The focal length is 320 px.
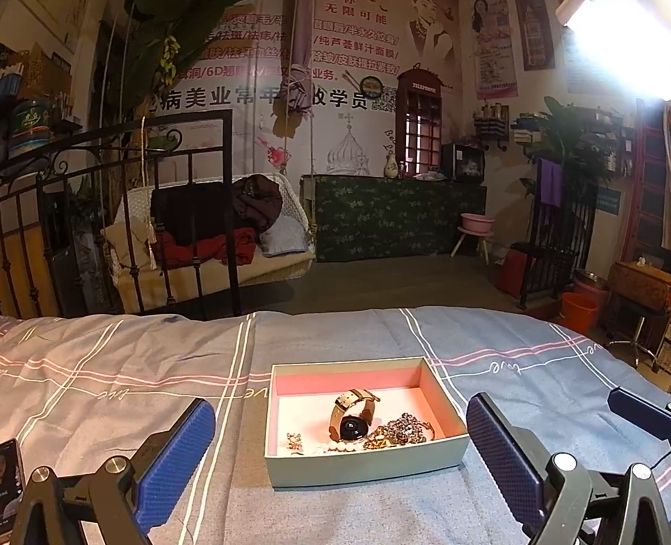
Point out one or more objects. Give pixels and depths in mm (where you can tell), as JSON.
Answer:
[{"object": "pale green box", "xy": [365, 468], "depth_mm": 251}, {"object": "bright lamp", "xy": [624, 45]}, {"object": "small brooch", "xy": [294, 441], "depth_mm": 309}, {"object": "watch", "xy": [353, 417]}, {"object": "phone", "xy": [4, 489]}, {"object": "pearl strand", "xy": [339, 448]}]

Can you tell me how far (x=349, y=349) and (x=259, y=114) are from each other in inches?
103.03

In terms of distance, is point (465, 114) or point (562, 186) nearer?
point (562, 186)

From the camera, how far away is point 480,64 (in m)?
2.79

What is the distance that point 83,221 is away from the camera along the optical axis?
176.5cm

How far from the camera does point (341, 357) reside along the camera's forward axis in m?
0.48

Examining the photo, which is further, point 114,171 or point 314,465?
point 114,171

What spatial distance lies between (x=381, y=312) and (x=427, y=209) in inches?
98.28

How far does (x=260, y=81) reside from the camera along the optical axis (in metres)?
2.40

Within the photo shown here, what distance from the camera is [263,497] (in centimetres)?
23.5

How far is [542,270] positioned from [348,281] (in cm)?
146.4

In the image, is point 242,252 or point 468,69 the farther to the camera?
point 468,69

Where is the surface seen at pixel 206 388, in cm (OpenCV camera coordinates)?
(-18.8, 16.4, 40.7)

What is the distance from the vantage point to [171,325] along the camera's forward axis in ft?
1.89

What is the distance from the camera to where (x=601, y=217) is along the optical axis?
1.93 metres

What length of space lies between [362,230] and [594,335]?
2.07 meters

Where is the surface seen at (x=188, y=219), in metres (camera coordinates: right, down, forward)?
(-0.793, -0.301, 1.563)

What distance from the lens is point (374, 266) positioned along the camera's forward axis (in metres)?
2.66
